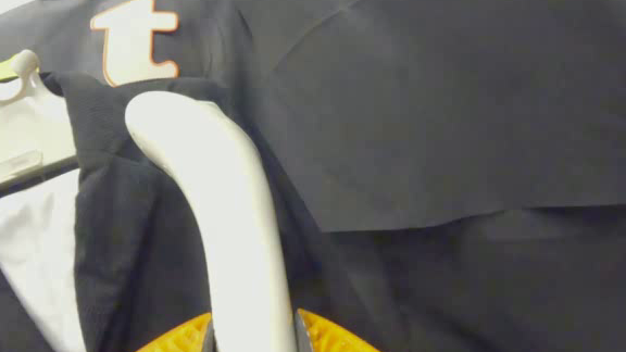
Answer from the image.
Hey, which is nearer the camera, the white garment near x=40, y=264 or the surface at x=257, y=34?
The white garment near x=40, y=264
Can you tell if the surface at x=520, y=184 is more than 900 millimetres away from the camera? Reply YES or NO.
NO
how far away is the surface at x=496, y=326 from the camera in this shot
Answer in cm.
47.2 centimetres
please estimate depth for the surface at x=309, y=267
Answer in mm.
299 millimetres
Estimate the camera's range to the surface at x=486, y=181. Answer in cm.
39.9 centimetres
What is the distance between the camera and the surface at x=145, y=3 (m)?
0.666 metres
